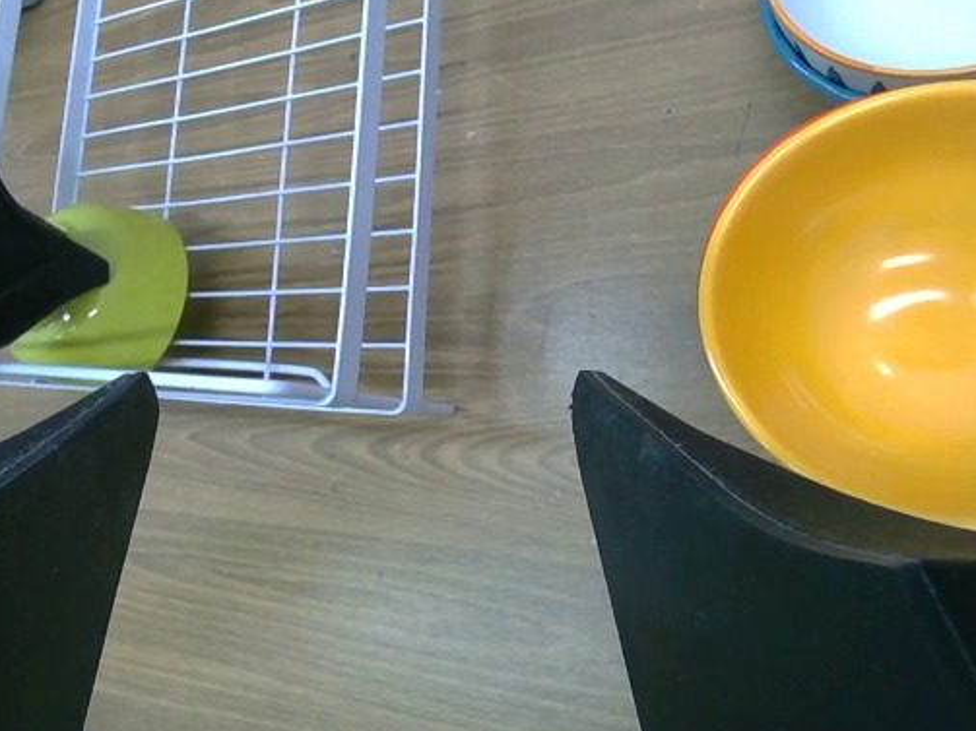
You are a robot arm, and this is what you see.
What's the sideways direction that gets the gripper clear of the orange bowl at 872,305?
left

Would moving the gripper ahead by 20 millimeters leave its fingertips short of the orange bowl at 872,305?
Yes

